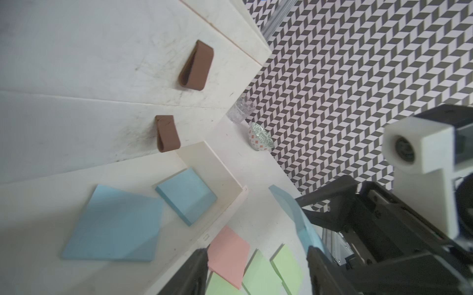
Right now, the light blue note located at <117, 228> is 0.197 m from the gripper tips.
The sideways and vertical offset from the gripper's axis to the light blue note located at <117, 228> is 0.164 m to the left and 0.074 m down.
